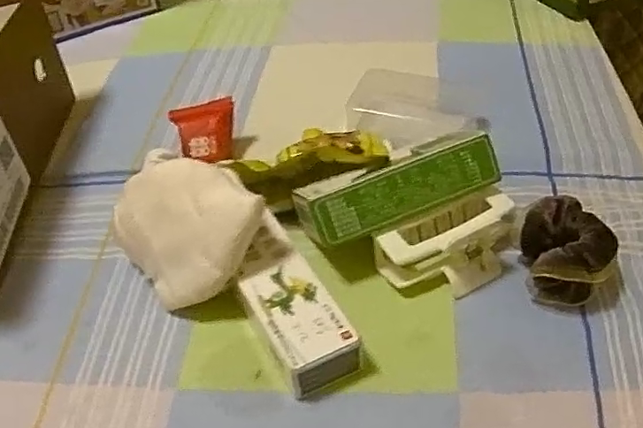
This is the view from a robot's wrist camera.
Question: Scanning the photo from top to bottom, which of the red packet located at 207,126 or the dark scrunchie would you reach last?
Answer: the dark scrunchie

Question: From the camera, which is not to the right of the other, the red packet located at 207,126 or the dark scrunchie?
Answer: the red packet

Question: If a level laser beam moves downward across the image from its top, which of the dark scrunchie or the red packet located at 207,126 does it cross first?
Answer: the red packet

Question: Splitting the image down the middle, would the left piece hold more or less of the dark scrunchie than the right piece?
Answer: less

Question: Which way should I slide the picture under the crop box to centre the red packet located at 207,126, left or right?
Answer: right

